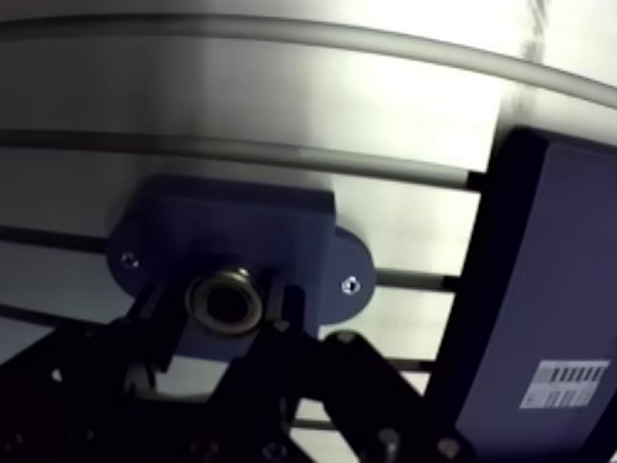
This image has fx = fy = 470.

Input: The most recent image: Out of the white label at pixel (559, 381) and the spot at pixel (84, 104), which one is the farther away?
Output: the white label at pixel (559, 381)
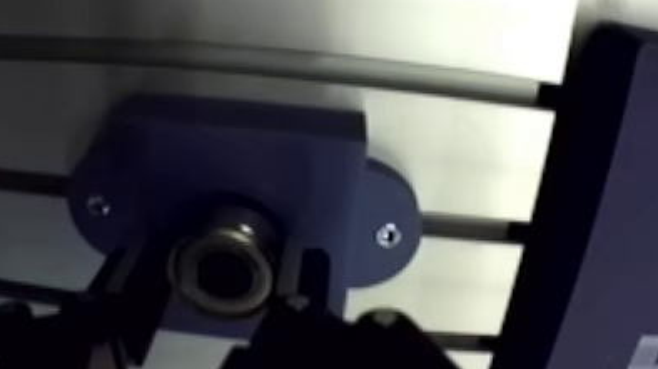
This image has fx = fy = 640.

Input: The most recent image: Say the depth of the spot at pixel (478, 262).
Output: roughly 0.221m
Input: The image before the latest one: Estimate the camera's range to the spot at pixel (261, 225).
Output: roughly 0.175m
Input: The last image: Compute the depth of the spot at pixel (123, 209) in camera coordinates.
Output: roughly 0.206m
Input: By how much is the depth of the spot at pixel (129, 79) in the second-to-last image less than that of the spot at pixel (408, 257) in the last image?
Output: 0.038m
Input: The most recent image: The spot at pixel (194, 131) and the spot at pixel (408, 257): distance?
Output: roughly 0.082m
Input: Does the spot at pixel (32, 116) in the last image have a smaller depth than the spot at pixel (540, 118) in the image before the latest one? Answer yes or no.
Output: no
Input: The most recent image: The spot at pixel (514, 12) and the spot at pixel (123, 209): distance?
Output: roughly 0.140m
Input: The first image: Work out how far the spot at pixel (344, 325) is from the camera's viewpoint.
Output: roughly 0.219m
